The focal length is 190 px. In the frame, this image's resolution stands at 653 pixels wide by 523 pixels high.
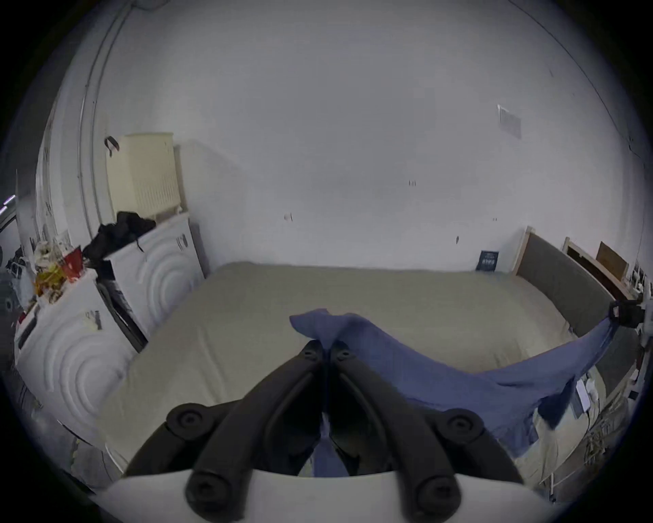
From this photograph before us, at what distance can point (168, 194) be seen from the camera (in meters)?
0.805

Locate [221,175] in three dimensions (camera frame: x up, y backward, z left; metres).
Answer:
(0.503, -0.941, 0.614)

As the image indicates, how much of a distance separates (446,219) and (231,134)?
1290mm

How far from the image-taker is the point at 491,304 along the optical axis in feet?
2.344

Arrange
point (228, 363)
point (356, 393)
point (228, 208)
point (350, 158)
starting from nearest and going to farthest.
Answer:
point (356, 393)
point (228, 363)
point (350, 158)
point (228, 208)

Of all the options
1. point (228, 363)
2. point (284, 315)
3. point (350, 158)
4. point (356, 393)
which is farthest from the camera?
point (350, 158)

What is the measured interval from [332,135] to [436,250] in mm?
861

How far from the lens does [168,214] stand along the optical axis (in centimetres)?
84.7

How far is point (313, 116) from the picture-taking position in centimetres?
77.0

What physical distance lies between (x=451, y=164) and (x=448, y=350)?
0.895m

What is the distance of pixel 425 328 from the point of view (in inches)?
25.12

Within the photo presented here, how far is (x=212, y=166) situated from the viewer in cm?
91.5

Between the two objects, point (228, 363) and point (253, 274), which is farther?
point (253, 274)

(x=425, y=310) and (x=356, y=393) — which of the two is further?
(x=425, y=310)

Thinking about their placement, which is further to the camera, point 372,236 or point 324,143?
point 372,236

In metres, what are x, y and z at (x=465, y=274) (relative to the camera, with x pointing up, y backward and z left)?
(-0.073, -0.978, -0.842)

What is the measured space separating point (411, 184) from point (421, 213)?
0.560 feet

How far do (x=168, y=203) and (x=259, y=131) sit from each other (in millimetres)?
649

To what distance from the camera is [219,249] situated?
3.844 ft

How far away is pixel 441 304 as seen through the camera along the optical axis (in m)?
0.756

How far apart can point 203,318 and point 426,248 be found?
1192 mm

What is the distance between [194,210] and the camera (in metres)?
1.052

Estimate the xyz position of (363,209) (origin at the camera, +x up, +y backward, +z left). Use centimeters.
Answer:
(27.7, -97.4, -18.7)
